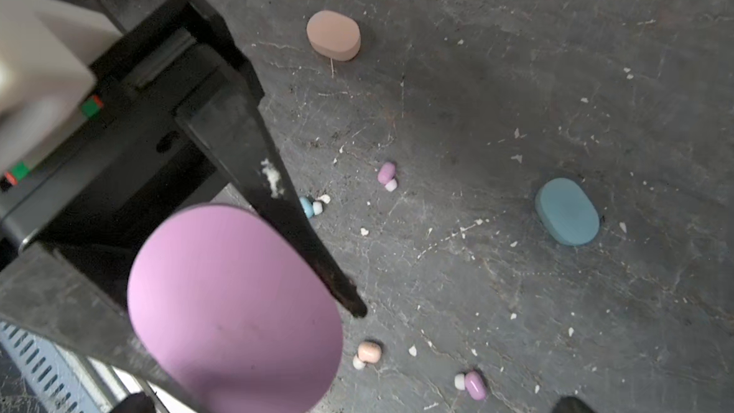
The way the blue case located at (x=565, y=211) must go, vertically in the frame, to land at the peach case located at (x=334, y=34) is up.
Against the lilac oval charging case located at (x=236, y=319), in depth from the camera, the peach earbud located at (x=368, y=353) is farther.
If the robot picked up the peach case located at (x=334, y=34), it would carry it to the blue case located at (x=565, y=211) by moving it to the right in the frame.
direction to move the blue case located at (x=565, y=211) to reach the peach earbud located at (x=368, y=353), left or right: left
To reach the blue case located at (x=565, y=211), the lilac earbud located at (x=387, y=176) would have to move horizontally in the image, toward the right.
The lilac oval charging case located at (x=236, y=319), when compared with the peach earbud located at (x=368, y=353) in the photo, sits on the left.
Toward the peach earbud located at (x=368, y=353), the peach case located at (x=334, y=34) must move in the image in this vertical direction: down.
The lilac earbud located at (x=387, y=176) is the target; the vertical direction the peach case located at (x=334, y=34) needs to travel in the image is down.
